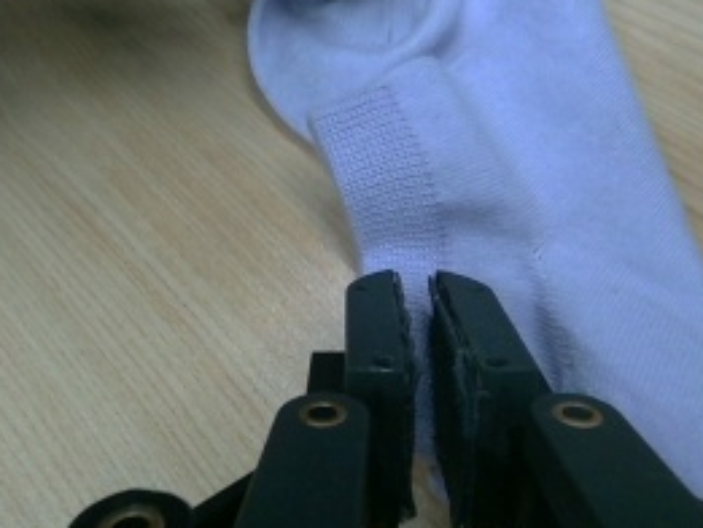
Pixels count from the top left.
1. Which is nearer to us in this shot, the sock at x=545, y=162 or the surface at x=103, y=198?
That would be the sock at x=545, y=162.
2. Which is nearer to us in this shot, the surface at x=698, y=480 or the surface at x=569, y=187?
That would be the surface at x=698, y=480.
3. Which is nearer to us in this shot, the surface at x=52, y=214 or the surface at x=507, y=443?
That would be the surface at x=507, y=443.
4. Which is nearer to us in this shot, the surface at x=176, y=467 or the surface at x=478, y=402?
That would be the surface at x=478, y=402.
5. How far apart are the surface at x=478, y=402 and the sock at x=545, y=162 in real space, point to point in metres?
My estimate is 0.054 metres.
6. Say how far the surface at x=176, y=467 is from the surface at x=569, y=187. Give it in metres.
Just about 0.088 metres.
